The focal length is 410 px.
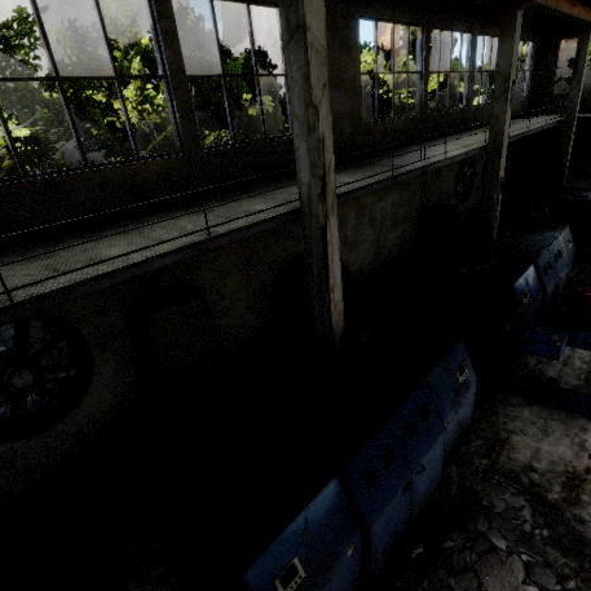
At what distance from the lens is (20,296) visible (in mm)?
4729

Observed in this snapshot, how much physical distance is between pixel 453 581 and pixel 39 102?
1630cm

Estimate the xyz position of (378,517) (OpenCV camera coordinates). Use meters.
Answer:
(1.04, 2.77, 4.94)

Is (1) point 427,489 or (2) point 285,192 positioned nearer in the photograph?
(1) point 427,489

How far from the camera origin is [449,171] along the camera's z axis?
17.2 m

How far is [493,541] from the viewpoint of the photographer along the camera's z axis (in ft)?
16.5

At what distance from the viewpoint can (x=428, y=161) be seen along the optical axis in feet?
36.1

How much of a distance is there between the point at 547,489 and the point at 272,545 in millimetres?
4693

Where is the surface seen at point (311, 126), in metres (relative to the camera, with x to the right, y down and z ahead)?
(0.27, -2.64, 6.63)

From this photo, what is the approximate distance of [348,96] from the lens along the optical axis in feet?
38.0

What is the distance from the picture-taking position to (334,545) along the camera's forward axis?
457 cm

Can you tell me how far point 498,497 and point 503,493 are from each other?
0.41 feet

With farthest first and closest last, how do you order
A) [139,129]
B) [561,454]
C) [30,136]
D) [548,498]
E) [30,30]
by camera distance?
[139,129]
[30,136]
[30,30]
[561,454]
[548,498]

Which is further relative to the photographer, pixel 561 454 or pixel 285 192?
pixel 285 192

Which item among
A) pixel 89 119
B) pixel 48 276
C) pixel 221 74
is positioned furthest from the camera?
pixel 89 119

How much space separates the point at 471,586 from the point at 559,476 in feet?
8.95

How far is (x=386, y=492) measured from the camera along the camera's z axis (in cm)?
511

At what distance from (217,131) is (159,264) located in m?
16.0

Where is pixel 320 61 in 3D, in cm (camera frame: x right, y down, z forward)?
(40, -349, 637)

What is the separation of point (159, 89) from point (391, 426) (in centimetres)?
2071

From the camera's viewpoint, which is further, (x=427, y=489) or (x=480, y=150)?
(x=480, y=150)

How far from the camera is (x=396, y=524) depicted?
17.9 feet

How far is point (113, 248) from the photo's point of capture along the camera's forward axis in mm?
6113
